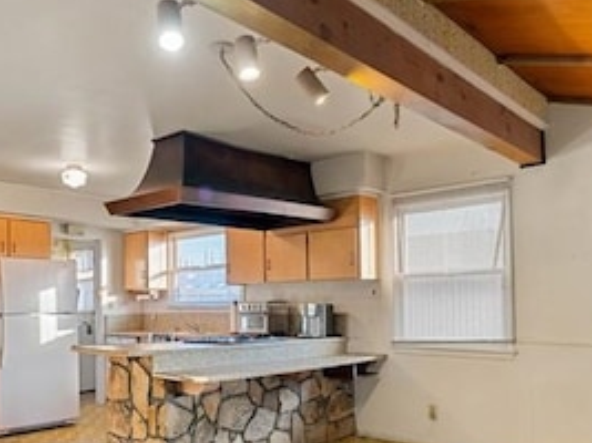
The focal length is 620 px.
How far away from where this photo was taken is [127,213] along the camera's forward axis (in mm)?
4358

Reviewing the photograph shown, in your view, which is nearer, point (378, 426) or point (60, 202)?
point (378, 426)

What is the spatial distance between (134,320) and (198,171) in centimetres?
425

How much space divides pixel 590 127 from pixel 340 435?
3.12 meters

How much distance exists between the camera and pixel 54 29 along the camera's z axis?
279 cm

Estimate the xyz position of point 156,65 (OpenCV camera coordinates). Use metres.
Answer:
(-0.73, -0.78, 3.23)

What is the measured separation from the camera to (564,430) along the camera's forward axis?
4483 mm

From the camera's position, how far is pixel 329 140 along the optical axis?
16.3 ft

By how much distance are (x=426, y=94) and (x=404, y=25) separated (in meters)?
0.36

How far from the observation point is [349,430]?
549 centimetres

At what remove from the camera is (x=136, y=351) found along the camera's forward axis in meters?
4.03

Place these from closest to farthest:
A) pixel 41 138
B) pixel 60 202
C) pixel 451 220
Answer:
1. pixel 41 138
2. pixel 451 220
3. pixel 60 202

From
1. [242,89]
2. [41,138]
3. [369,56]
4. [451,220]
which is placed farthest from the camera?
[451,220]

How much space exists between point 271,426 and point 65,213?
3.38 metres

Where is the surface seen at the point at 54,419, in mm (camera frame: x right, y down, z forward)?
(-2391, 1960, 5696)

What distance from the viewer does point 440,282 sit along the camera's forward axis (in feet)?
17.2

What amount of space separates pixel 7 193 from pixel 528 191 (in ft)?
15.4

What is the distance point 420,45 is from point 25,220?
4.67 m

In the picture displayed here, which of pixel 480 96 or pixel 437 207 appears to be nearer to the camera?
pixel 480 96

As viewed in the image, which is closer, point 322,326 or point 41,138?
point 41,138

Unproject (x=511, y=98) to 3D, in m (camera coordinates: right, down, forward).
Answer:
(1.28, -0.72, 4.02)

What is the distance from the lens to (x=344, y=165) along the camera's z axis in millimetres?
5501

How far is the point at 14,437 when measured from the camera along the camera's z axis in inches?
207
